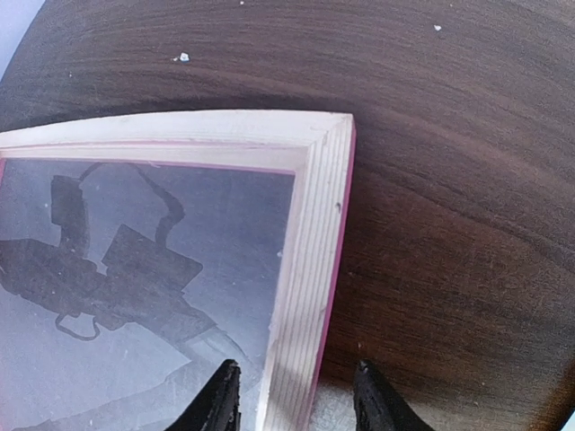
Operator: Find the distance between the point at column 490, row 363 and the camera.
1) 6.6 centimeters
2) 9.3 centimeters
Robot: 2
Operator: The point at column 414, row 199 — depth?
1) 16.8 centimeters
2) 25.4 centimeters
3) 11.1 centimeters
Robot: 3
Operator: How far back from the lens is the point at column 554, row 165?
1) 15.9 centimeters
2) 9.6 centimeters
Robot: 2
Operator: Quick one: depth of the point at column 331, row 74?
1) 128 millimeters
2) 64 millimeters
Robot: 1
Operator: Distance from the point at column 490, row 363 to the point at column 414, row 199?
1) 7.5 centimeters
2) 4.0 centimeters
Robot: 1
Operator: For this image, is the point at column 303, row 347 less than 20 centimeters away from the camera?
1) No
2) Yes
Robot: 2
